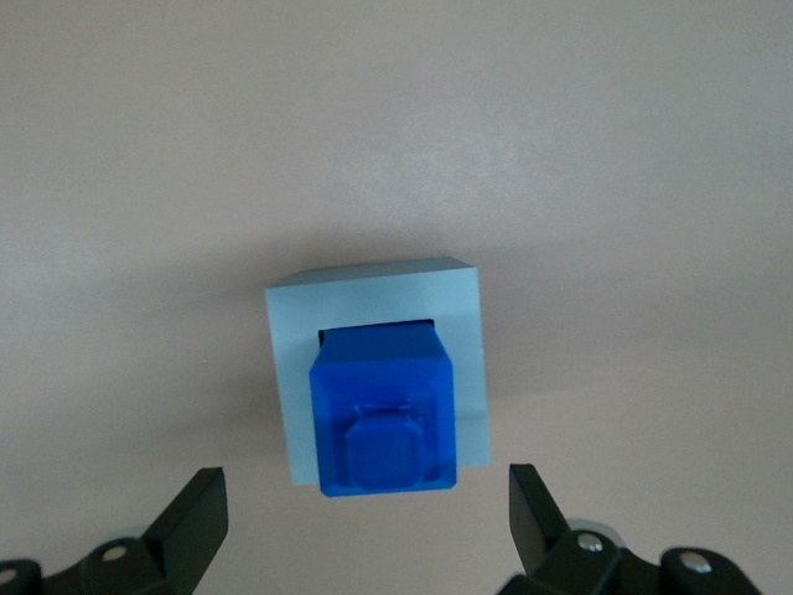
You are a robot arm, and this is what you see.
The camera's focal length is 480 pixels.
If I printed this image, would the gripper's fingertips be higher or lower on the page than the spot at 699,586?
higher
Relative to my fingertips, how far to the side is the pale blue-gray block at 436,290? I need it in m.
right: 0.025 meters
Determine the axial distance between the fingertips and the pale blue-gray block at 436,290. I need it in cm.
6.4 centimeters
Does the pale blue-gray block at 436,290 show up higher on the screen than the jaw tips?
yes
